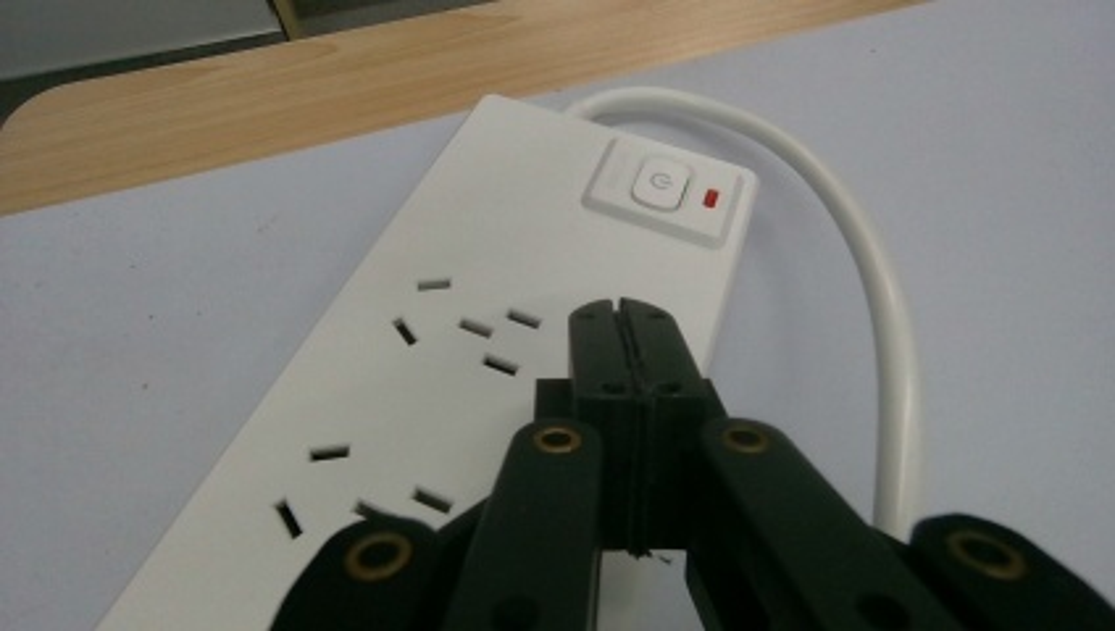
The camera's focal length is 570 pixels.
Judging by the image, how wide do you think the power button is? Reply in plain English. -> The real-world width of the power button is close to 13 mm.
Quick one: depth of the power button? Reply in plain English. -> The estimated depth of the power button from the camera is 154 mm.
